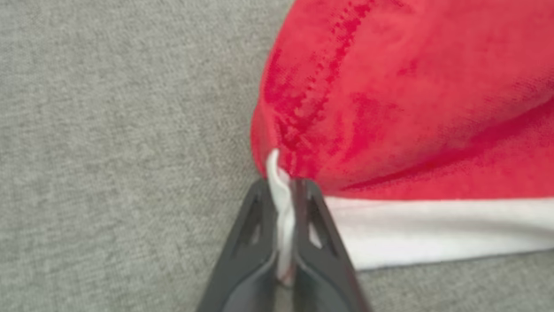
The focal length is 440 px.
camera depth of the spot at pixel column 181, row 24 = 12.8cm
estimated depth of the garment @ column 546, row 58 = 10.3cm
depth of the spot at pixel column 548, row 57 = 10.3cm
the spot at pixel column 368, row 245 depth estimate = 9.6cm
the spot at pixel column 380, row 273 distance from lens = 9.3cm
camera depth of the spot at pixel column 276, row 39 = 11.8cm
